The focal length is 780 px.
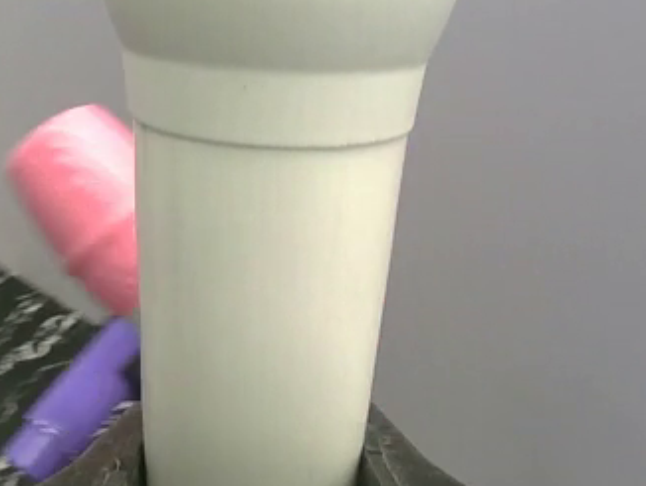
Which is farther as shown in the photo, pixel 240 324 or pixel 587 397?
pixel 587 397

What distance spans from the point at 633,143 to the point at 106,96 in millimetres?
448

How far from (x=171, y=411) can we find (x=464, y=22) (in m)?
0.454

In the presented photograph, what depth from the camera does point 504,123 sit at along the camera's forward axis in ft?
1.716

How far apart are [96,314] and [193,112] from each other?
32.44 inches

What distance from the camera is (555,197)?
1.717 ft

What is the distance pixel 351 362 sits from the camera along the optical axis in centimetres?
10.1

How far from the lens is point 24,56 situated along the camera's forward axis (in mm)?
743

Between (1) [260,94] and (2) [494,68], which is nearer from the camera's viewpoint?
(1) [260,94]

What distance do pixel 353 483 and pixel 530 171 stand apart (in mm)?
440

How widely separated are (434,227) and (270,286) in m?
0.500

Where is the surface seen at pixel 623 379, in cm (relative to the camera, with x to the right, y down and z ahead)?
(20.8, 9.6, 54.9)

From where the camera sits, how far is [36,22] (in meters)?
0.715

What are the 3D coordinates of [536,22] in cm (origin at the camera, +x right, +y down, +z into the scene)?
(12.6, -13.0, 48.8)

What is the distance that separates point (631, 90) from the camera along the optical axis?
1.556 feet

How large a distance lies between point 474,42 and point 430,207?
4.73 inches

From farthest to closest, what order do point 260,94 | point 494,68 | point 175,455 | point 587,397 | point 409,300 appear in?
point 409,300, point 587,397, point 494,68, point 175,455, point 260,94

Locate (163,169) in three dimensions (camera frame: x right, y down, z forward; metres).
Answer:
(-0.018, -0.008, 0.089)

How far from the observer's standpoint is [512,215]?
0.546 meters

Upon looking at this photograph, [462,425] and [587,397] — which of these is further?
[462,425]

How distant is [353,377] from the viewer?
0.103 m

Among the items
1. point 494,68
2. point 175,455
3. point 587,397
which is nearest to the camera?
point 175,455

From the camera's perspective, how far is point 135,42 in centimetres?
8.5
